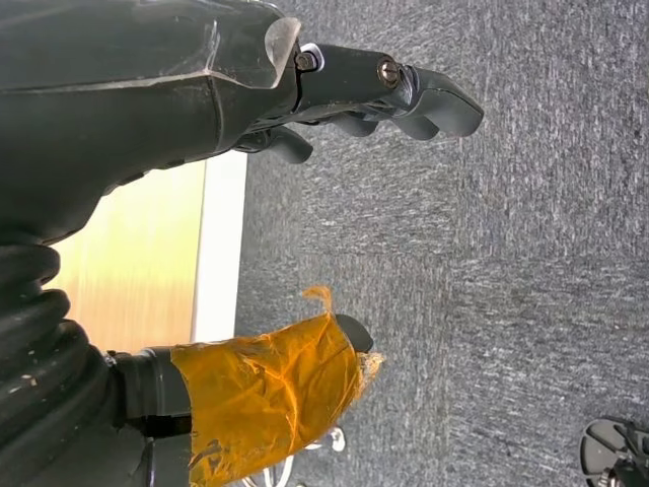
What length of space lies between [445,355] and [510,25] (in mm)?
540

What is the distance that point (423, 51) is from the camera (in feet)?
2.652

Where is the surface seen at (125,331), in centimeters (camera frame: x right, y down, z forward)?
(-53.9, 23.9, 123.1)

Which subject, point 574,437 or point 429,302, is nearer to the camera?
point 574,437

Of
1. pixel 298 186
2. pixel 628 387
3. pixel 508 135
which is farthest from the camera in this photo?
pixel 298 186

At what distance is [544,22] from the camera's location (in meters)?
0.615

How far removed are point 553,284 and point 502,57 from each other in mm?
365

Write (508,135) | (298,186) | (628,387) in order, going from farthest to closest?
(298,186) → (508,135) → (628,387)

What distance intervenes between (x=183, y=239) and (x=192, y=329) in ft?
0.875

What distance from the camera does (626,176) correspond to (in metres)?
0.508

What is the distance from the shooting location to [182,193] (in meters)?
1.306

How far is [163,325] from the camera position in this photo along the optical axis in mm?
1287

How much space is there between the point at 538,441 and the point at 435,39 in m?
0.689

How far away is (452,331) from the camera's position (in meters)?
0.709

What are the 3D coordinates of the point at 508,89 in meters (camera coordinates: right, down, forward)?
(0.285, -0.238, 0.654)

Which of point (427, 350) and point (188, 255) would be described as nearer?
point (427, 350)

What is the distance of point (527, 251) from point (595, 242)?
0.095 m

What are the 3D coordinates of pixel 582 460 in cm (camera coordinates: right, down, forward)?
(32.2, 27.1, 51.2)

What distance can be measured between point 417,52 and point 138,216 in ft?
2.796

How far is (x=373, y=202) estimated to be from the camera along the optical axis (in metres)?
0.895

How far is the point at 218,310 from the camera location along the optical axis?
4.507 ft

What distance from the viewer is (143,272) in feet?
4.109

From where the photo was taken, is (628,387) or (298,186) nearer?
(628,387)
